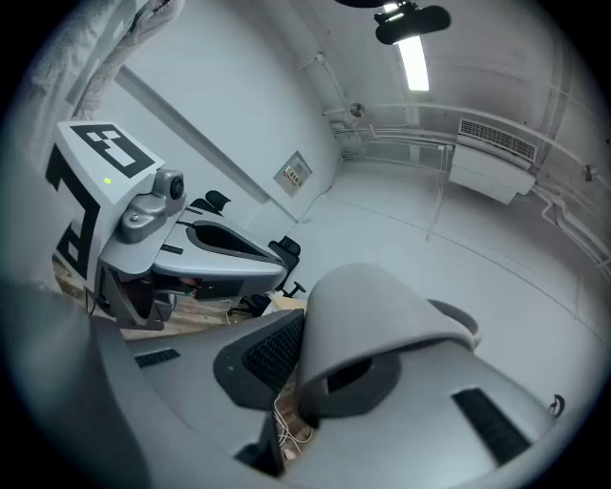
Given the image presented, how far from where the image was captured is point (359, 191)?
2164mm

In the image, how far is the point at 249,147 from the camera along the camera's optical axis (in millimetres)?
1530

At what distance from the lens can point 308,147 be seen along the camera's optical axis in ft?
6.579

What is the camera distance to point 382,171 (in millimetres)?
2030

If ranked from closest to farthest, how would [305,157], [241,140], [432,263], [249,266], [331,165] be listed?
[249,266], [432,263], [241,140], [305,157], [331,165]

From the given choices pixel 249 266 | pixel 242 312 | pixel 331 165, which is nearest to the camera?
pixel 249 266

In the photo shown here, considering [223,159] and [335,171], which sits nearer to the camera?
[223,159]

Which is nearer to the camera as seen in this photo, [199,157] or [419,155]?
[199,157]

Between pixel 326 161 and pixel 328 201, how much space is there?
2.297 feet

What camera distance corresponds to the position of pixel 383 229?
172.2 cm

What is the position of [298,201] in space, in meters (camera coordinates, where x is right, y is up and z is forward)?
(-0.142, 0.712, 2.347)

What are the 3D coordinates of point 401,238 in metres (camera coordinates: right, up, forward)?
(1.128, 0.065, 1.543)

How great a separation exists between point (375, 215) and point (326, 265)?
98.4cm

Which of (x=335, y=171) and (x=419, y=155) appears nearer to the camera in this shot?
(x=419, y=155)

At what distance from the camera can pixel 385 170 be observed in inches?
78.75

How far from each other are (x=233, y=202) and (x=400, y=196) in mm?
2264

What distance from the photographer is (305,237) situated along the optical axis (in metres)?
2.481

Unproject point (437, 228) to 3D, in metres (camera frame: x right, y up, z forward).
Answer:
(1.491, 0.171, 1.308)

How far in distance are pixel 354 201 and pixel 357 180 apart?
44.6 cm

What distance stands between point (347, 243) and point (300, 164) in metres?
1.393

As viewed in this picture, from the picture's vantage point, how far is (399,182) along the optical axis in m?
1.786

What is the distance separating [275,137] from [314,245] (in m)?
1.685

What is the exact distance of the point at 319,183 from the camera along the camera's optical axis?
2451 millimetres
